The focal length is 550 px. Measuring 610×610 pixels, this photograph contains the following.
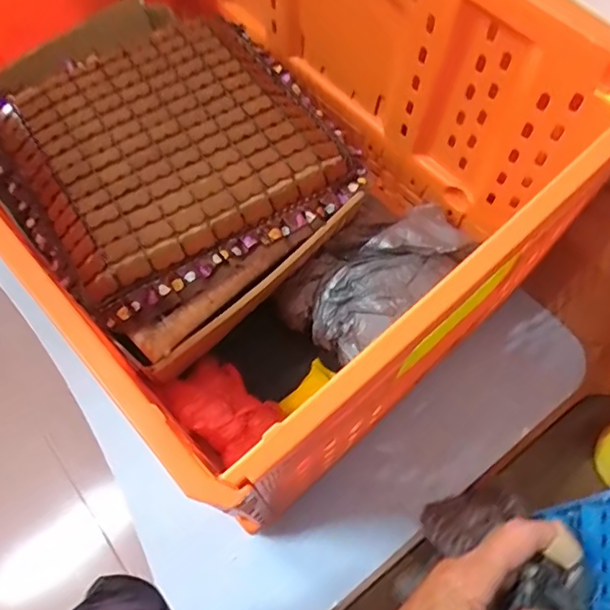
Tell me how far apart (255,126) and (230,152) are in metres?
0.037

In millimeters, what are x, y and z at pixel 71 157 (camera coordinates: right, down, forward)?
(-213, -135, 498)

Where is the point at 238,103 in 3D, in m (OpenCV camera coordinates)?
(-0.065, -0.195, 0.536)

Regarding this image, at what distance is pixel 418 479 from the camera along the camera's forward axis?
55.3 cm

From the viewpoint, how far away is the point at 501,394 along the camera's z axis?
1.922 ft

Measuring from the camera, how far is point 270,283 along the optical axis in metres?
0.512

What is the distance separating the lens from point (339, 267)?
0.561 meters

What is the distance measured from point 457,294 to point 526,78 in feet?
0.796

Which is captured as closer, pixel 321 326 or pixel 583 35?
pixel 583 35

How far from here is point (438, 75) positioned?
51.1 cm

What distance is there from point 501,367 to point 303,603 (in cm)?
31.3

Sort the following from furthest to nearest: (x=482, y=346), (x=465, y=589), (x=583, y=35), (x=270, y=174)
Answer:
1. (x=482, y=346)
2. (x=270, y=174)
3. (x=583, y=35)
4. (x=465, y=589)

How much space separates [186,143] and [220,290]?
14.6 cm

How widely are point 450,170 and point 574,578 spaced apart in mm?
409

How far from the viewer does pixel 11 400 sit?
0.562 metres

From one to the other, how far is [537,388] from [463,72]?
0.320 m

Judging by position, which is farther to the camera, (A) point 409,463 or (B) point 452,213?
(B) point 452,213

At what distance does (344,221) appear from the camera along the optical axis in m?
0.582

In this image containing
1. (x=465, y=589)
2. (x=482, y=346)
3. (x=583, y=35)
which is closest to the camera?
(x=465, y=589)

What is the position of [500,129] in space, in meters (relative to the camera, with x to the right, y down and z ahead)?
(0.174, -0.157, 0.505)

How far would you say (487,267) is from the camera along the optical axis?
0.315m

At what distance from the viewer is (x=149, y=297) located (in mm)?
461

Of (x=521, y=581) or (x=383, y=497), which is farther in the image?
(x=383, y=497)
